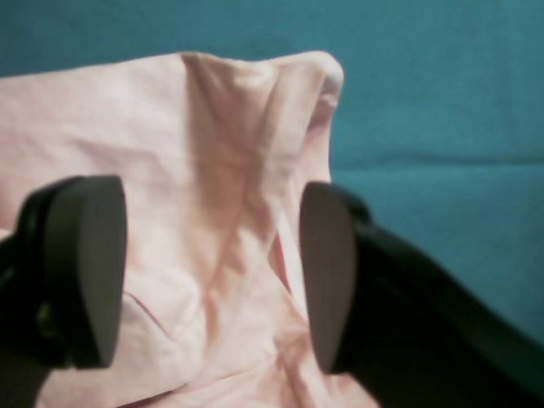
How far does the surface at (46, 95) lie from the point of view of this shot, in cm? That's 18.4 cm.
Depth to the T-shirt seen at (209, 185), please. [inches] The depth is 8.1 in.
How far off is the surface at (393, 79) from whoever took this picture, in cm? Its depth is about 27.3 cm.
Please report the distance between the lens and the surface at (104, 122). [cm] Close to 19.1 cm.
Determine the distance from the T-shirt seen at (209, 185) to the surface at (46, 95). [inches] Roughly 3.2 in in a straight line.
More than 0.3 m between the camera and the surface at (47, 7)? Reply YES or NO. NO
